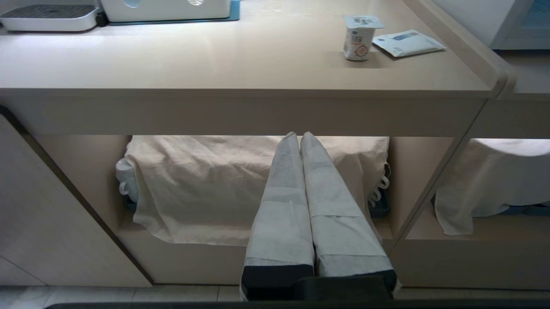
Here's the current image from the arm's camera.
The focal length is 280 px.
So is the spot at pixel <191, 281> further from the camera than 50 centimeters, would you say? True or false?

True.

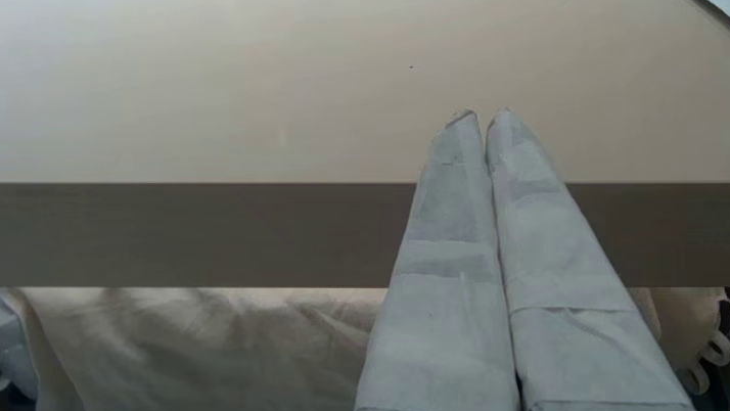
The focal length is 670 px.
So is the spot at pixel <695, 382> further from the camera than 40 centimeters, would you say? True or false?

True.

